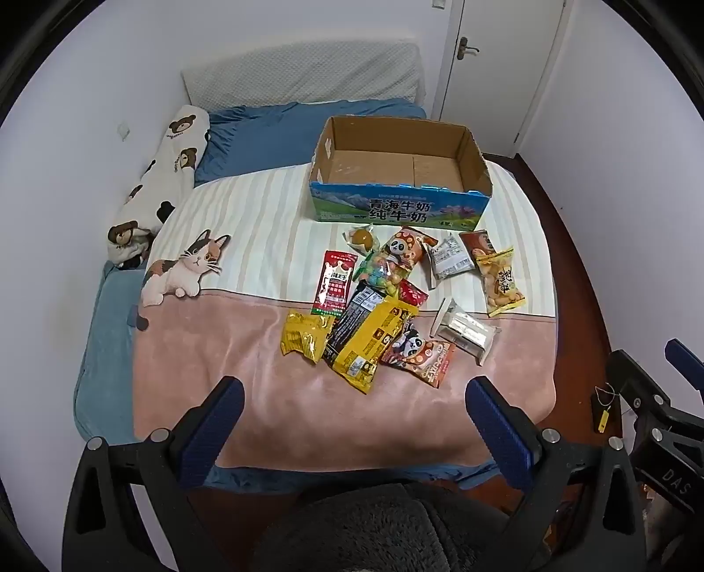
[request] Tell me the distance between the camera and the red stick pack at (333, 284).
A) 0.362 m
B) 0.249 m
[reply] A) 0.362 m
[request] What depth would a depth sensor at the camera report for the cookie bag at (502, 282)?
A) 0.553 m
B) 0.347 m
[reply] B) 0.347 m
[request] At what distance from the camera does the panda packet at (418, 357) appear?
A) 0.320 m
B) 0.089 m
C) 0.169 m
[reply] A) 0.320 m
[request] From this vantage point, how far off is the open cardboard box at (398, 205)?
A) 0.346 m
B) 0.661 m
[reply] A) 0.346 m
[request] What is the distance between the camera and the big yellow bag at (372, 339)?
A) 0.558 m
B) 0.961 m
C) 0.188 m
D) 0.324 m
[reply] D) 0.324 m
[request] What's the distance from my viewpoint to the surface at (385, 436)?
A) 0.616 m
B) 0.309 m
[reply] B) 0.309 m
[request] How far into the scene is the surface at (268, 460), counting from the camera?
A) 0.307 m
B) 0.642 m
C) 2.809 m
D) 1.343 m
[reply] A) 0.307 m
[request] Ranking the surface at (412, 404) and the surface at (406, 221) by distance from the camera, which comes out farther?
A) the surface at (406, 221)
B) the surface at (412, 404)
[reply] A) the surface at (406, 221)
